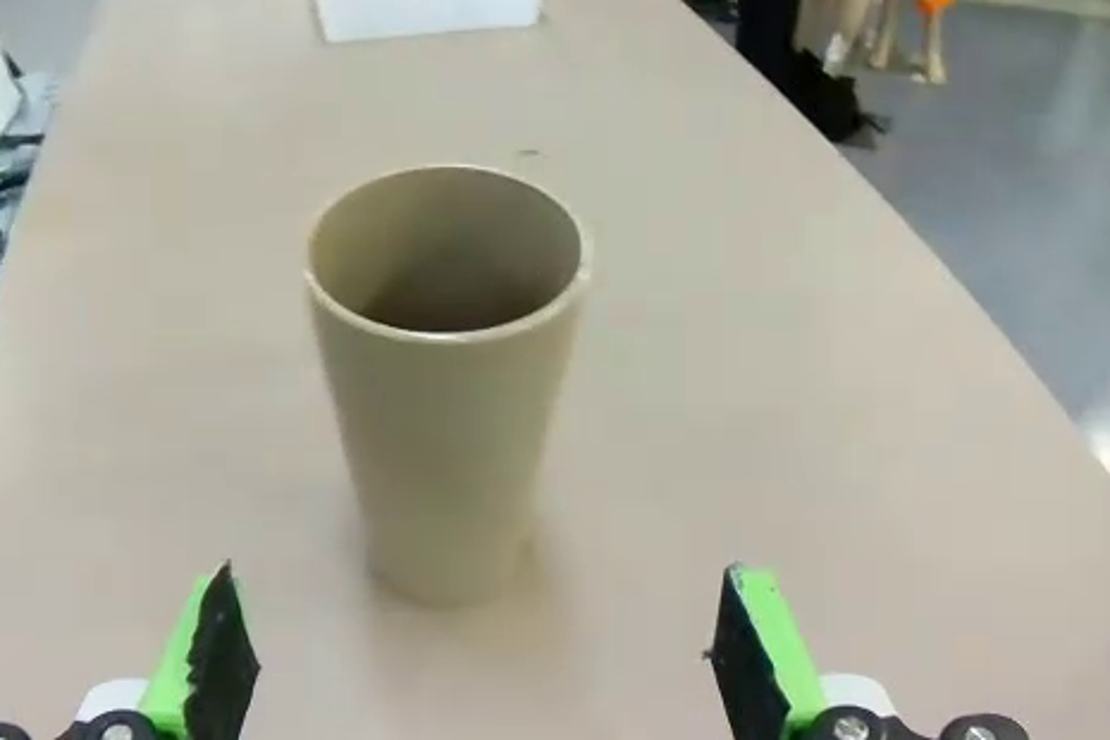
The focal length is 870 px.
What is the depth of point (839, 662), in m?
0.318
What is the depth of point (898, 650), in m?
0.320
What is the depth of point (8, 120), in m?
0.859
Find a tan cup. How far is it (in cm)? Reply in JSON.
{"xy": [449, 273], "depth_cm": 30.8}
